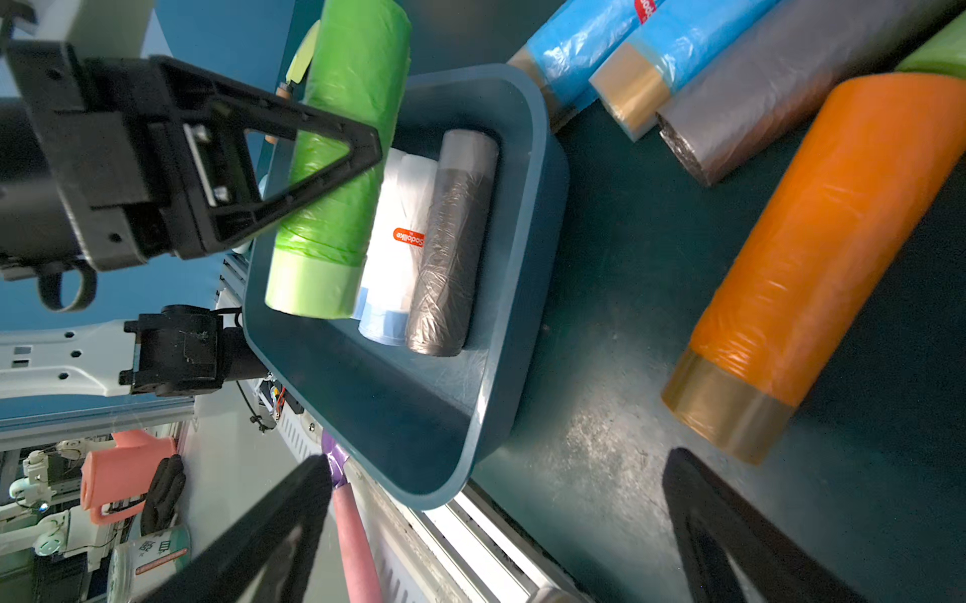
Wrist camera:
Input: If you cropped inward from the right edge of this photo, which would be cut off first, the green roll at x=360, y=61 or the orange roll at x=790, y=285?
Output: the orange roll
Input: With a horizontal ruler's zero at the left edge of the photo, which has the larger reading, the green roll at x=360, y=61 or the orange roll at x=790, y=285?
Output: the orange roll
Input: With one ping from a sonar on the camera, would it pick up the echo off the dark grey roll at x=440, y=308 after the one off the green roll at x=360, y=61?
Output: yes
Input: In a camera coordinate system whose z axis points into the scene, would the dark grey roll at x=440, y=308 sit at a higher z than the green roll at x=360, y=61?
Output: yes
